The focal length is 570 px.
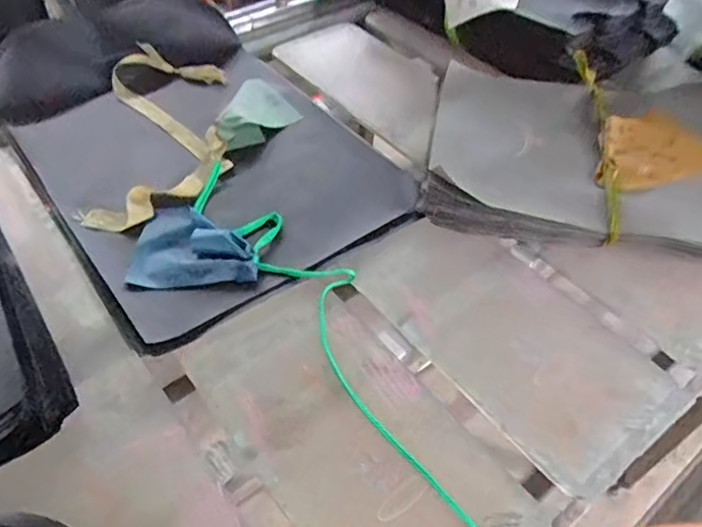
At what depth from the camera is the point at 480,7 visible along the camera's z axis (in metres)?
0.990

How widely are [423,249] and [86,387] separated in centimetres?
41.5

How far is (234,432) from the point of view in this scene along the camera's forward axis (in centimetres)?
57.0

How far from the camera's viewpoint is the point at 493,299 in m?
0.685

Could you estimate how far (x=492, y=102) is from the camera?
0.905 meters

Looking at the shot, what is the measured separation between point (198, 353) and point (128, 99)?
0.513 m

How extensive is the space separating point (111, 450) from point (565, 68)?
2.845ft

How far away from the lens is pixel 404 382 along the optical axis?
1.996ft

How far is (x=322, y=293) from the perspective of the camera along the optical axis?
0.673m

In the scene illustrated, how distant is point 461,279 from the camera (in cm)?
69.8

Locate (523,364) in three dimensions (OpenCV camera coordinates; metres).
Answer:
(0.189, 0.111, 0.621)

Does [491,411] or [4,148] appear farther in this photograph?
[4,148]

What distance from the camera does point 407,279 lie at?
69.2 cm

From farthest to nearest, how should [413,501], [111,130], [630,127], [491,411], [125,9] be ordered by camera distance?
[125,9], [111,130], [630,127], [491,411], [413,501]

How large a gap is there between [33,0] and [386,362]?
65.32 inches

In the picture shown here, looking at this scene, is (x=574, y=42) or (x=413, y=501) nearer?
(x=413, y=501)

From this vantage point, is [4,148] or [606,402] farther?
[4,148]

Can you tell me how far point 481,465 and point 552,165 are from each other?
0.425 m

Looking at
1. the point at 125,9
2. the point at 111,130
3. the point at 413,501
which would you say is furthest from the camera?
the point at 125,9

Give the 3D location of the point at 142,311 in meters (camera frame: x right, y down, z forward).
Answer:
(-0.234, 0.054, 0.636)

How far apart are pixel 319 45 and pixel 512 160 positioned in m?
0.527

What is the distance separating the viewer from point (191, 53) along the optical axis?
3.520 ft

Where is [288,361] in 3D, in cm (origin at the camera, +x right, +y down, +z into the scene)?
(-6.8, 10.7, 61.9)
